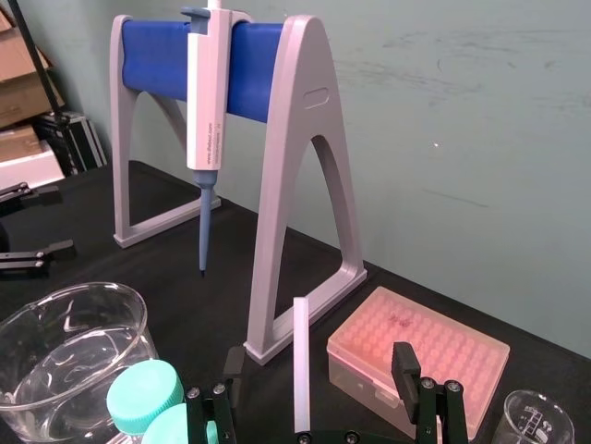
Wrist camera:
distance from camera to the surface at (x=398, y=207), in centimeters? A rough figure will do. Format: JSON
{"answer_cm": 72}
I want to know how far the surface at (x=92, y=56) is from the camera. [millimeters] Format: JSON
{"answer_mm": 1269}
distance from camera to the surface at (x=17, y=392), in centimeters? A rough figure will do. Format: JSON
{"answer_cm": 22}
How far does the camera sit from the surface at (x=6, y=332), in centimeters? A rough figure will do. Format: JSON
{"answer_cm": 23}
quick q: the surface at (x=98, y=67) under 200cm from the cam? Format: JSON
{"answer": true}
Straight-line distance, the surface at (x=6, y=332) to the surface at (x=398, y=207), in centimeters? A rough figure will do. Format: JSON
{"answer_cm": 63}
